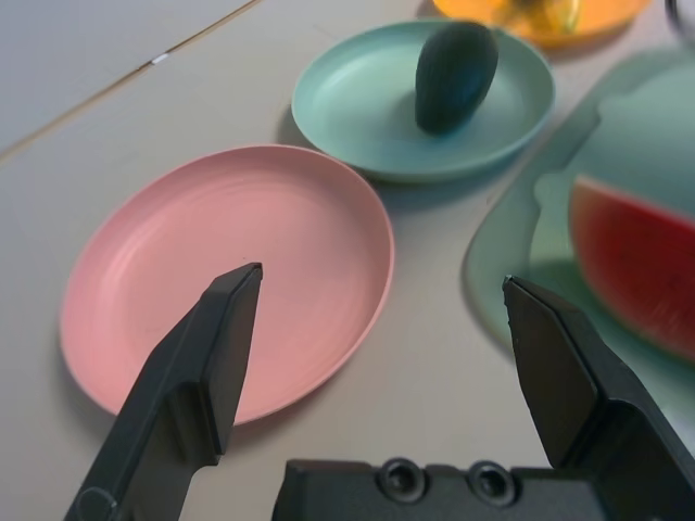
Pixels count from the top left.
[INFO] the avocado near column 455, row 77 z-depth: 27 centimeters
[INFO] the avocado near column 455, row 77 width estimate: 5 centimeters
